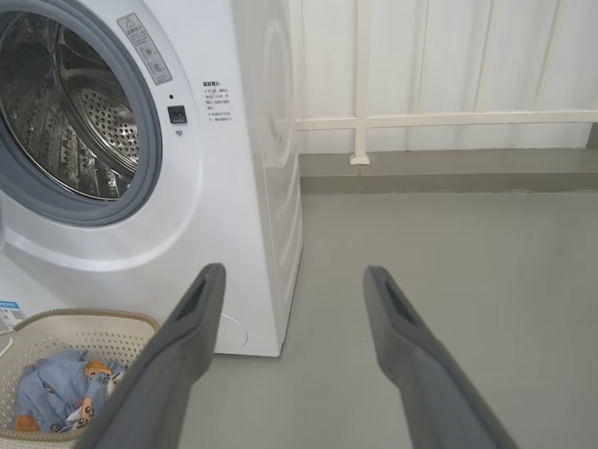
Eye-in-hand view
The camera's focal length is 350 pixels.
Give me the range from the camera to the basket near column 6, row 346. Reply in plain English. Roughly 55.7 cm.
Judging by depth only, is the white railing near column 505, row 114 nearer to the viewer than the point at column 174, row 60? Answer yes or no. No
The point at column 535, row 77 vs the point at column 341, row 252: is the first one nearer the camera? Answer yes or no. No
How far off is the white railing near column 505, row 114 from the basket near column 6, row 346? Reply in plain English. approx 140.7 cm
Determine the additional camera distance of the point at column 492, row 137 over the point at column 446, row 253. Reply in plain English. The point at column 492, row 137 is farther by 39.3 cm.
